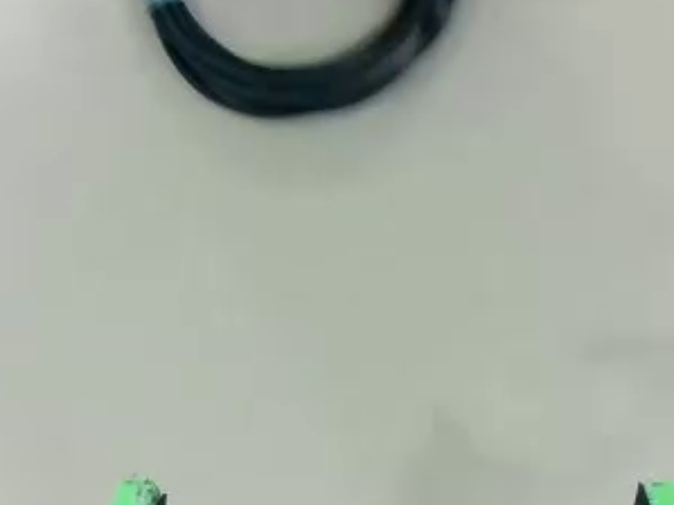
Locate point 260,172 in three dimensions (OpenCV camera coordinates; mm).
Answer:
(-33, -34, 347)

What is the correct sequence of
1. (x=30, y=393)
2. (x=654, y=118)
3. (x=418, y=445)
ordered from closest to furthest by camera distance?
(x=30, y=393) < (x=418, y=445) < (x=654, y=118)

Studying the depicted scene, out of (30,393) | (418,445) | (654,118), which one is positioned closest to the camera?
(30,393)

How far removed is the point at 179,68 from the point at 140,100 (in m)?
0.022

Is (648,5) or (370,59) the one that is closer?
(370,59)

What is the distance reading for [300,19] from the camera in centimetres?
35.2

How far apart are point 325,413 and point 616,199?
16.8cm

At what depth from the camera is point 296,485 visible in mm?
342

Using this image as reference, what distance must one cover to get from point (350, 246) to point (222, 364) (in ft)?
0.244

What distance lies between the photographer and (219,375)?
34.1cm

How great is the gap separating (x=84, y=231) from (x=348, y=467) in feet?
0.500

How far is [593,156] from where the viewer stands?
0.368m

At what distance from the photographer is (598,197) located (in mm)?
368

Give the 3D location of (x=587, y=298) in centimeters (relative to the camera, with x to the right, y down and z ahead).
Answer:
(11.5, 2.1, 36.4)

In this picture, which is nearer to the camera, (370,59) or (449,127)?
(370,59)

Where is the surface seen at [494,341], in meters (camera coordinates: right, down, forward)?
(0.070, 0.039, 0.357)

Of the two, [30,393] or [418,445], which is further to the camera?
[418,445]

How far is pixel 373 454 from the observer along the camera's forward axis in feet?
1.139

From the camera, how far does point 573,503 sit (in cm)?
35.9

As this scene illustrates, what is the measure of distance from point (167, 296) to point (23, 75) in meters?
0.117

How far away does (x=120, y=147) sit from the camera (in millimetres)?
340

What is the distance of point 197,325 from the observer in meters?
0.340

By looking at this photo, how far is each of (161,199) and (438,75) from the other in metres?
0.134
